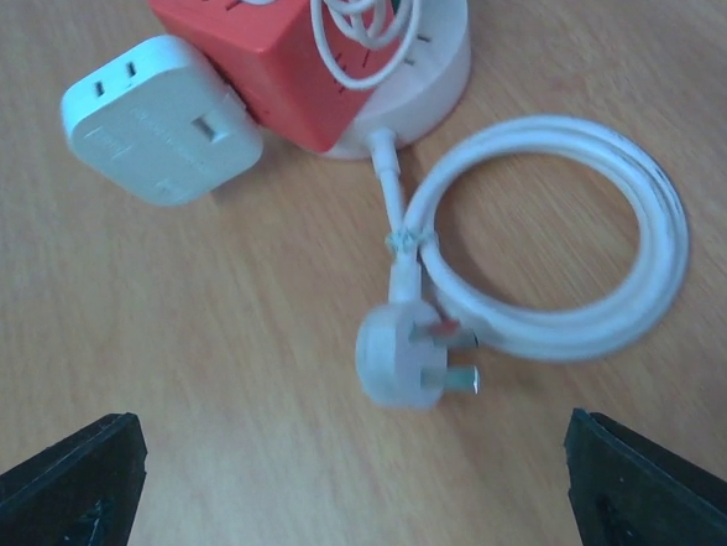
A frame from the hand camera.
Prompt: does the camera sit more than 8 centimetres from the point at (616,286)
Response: yep

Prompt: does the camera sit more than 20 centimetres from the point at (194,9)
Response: nope

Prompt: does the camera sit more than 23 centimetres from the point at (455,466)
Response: nope

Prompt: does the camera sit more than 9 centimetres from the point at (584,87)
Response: yep

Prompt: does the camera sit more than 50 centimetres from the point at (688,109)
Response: nope

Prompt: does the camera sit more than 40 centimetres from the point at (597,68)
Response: nope

